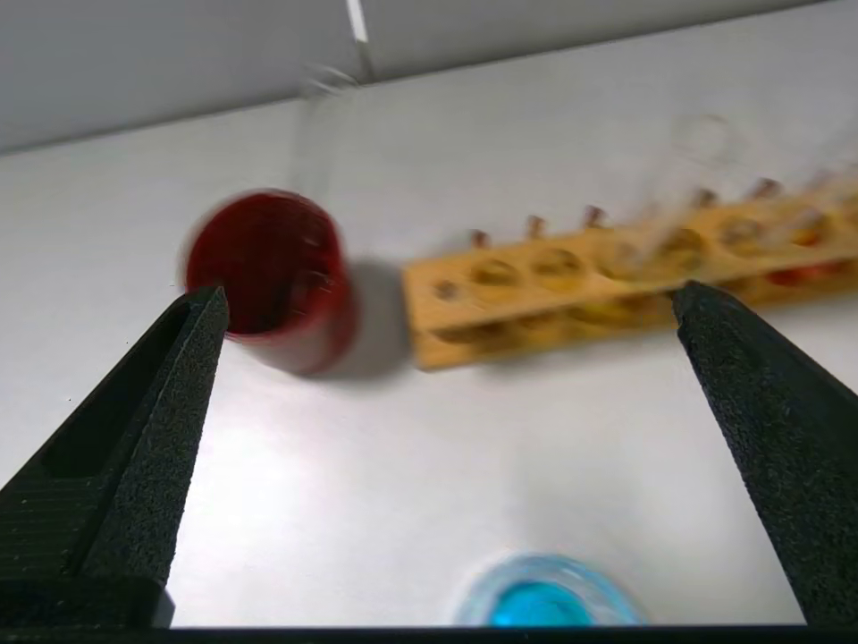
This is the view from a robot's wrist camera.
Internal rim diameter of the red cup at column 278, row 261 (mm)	75
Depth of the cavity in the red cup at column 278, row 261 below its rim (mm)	87
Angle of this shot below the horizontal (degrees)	72
